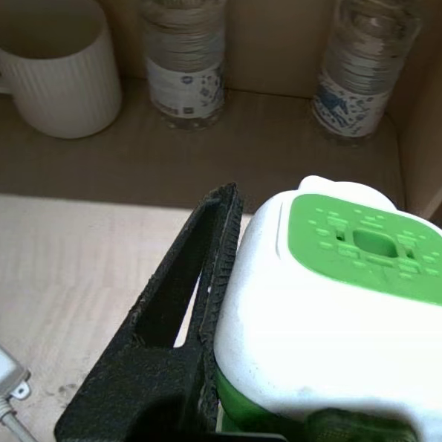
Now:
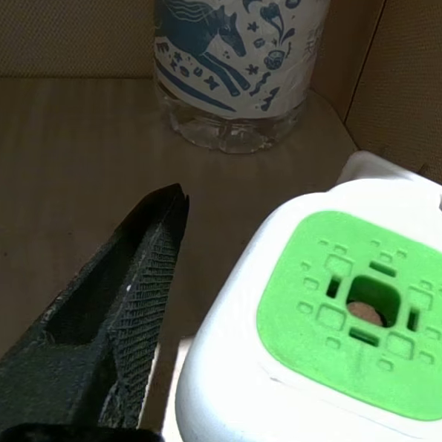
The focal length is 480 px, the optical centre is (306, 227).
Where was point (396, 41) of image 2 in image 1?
[419, 114]
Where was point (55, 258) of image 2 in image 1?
[262, 178]
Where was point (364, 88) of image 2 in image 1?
[406, 126]
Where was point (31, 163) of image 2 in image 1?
[256, 137]
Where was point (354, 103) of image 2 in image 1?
[402, 131]
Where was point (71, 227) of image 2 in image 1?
[269, 168]
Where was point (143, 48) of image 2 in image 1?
[309, 87]
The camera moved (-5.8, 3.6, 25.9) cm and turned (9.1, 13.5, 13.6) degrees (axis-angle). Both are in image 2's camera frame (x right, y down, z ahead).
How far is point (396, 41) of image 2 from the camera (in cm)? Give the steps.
Match in image 1: (419, 114)
Lens distortion: small
Corrected for the turn = (419, 114) rotated by (-9.1, -13.5, -13.6) degrees = (284, 184)
Parallax in y = 184 - 41 = 143 px
Pixels from centre = 184 - 227 = -43 px
Depth = (focal length * move down - pixels from centre * move ahead) / parallax = (480 * 3.6 - (-43) * 25.9) / 143 = (1728 - (-1113.7)) / 143 = 2841.7 / 143 = 19.9 cm
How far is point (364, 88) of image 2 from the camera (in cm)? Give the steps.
Match in image 1: (406, 126)
Lens distortion: small
Corrected for the turn = (406, 126) rotated by (-9.1, -13.5, -13.6) degrees = (275, 198)
Parallax in y = 198 - 88 = 110 px
Pixels from centre = 198 - 227 = -29 px
Depth = (focal length * move down - pixels from centre * move ahead) / parallax = (480 * 3.6 - (-29) * 25.9) / 110 = (1728 - (-751.1)) / 110 = 2479.1 / 110 = 22.5 cm
